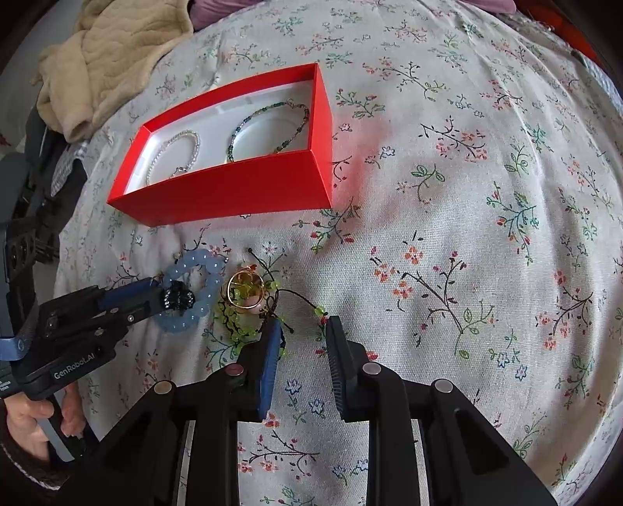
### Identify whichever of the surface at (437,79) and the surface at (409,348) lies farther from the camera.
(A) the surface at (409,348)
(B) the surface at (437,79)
(B)

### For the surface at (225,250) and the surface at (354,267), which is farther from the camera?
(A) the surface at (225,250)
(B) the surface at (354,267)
(A)

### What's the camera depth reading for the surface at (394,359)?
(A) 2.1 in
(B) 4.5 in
(B)

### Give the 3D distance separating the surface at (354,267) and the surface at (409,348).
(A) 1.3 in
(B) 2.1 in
(B)

